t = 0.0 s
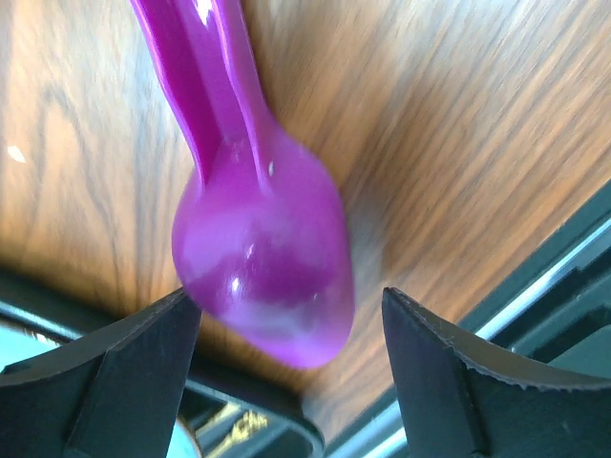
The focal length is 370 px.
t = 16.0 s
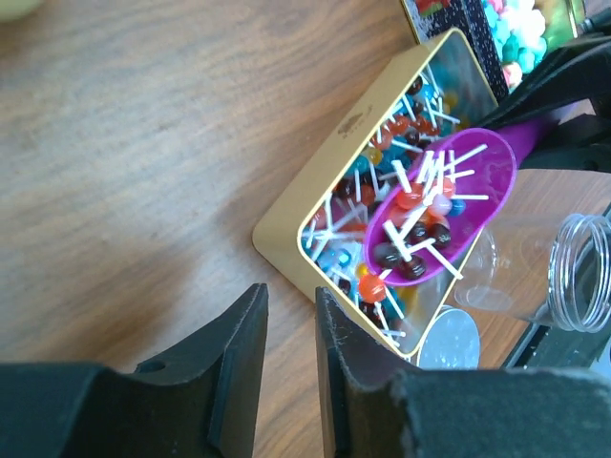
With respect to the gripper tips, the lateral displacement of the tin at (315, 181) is 0.011 metres to the right.
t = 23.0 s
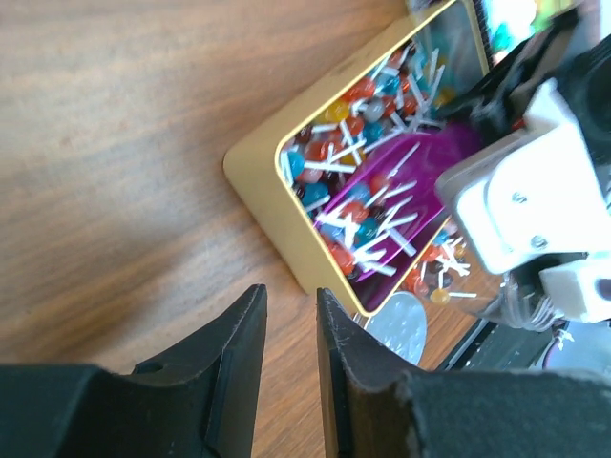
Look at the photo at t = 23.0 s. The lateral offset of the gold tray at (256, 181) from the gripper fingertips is 0.018 metres to the left.
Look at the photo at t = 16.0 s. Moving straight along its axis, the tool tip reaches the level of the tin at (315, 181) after 0.075 metres.
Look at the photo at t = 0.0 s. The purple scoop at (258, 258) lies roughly 0.044 metres from the fingertips.
